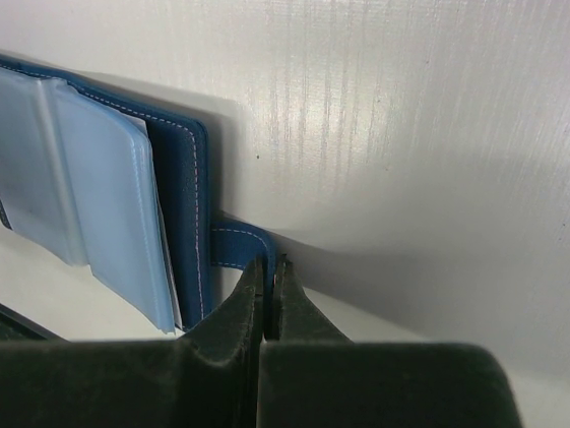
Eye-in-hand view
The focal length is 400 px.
[request] Say whether the surface at 58,60 is located less than 0.08 meters from the camera that shot this. True or false?
[reply] false
[request] For this image, determine the depth of the surface at 341,86. Answer in a sentence.
[reply] Along the camera's viewing axis, the surface at 341,86 is 0.109 meters out.
[request] Which is nearer to the camera, would you say: the surface at 68,252 or the surface at 206,343? Answer in a sentence.
[reply] Looking at the surface at 68,252 and the surface at 206,343, what sits nearer the lens is the surface at 206,343.
[request] Please tell me the depth of the surface at 191,97 as seen from the camera. Answer in a sentence.
[reply] The range from the camera to the surface at 191,97 is 0.135 meters.
[request] Need depth of the surface at 72,324 from the camera. Answer in a sentence.
[reply] The surface at 72,324 appears at a camera distance of 0.273 meters.
